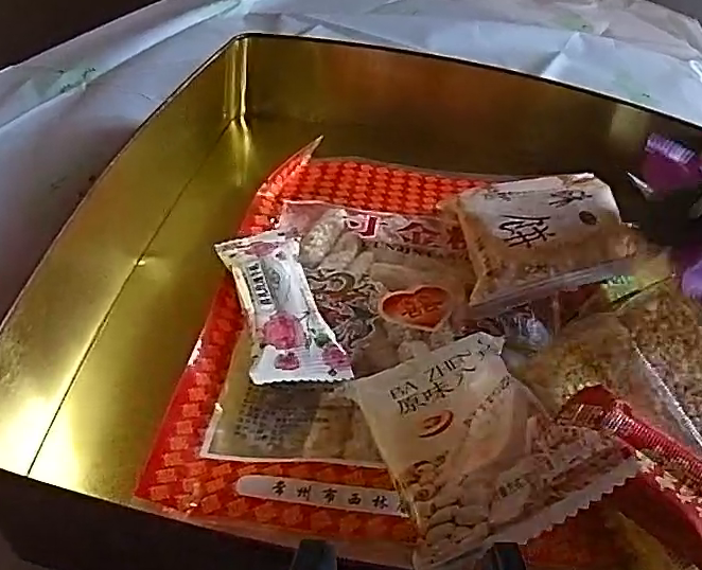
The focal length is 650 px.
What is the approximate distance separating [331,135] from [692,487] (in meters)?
0.266

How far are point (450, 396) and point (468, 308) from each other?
0.067m

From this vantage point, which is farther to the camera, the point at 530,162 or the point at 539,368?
the point at 530,162

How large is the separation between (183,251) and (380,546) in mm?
158

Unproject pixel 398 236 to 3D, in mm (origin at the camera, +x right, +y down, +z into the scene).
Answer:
(19, -20, 267)

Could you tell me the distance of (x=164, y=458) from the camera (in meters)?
0.186

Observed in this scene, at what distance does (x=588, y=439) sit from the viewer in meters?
0.130

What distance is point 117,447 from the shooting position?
19.9cm

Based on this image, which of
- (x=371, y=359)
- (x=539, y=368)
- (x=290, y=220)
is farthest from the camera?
(x=290, y=220)

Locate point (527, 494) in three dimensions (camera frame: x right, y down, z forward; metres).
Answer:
(0.037, 0.043, 0.127)

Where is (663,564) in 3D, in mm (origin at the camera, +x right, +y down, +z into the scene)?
(88, 77, 156)

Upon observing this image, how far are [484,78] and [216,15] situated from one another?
0.848 feet

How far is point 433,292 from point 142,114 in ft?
0.729

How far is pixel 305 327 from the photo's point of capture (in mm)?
213

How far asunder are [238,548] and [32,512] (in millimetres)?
55

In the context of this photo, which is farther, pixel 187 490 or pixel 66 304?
pixel 66 304

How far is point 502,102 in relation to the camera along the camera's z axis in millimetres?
341

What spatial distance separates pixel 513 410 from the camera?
0.466ft

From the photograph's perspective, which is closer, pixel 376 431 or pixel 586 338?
pixel 376 431

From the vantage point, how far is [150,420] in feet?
0.683

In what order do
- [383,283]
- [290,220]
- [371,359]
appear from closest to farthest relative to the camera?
[371,359] < [383,283] < [290,220]

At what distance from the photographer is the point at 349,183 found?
12.00 inches

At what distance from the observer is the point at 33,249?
268 mm
